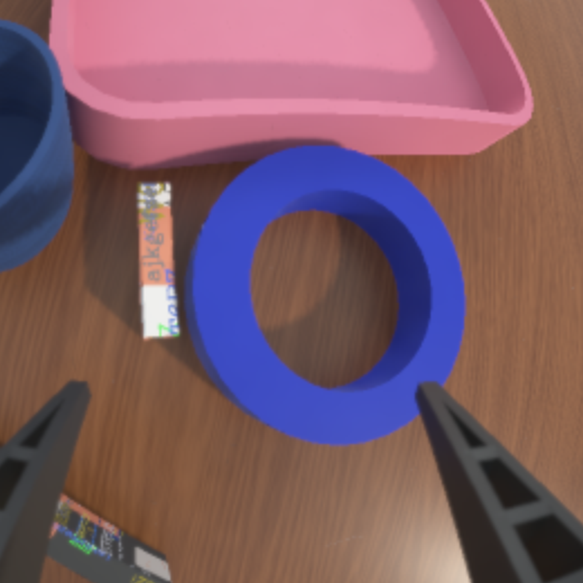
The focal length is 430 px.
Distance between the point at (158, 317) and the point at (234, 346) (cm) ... 2.7
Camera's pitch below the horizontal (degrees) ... 67
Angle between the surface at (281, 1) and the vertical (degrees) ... 90
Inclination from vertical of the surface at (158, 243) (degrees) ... 89
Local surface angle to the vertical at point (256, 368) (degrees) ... 90
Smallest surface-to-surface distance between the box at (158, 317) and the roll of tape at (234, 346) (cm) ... 0.5
